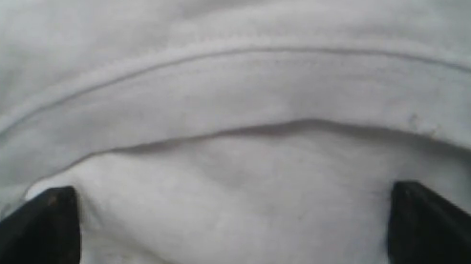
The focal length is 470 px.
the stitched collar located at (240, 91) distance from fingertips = 3.5 centimeters
